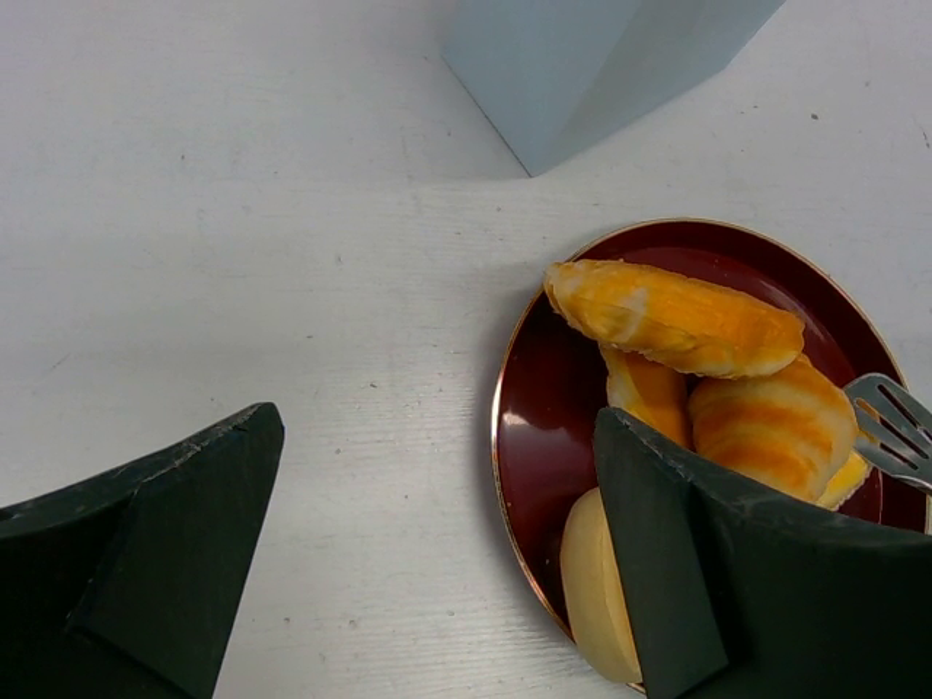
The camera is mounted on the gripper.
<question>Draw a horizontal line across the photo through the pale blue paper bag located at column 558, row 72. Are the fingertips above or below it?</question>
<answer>below</answer>
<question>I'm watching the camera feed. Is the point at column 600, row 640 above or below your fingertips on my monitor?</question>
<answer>below</answer>
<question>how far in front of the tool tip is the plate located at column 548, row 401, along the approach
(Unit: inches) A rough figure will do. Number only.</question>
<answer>5</answer>
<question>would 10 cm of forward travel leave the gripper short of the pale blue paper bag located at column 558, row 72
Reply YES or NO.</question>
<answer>YES</answer>
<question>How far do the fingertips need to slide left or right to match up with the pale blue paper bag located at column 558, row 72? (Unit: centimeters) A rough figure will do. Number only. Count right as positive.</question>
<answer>6</answer>
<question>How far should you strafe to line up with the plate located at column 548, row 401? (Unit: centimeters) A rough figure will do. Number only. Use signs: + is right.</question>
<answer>6</answer>
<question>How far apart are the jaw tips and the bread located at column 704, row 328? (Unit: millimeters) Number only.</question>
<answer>153</answer>
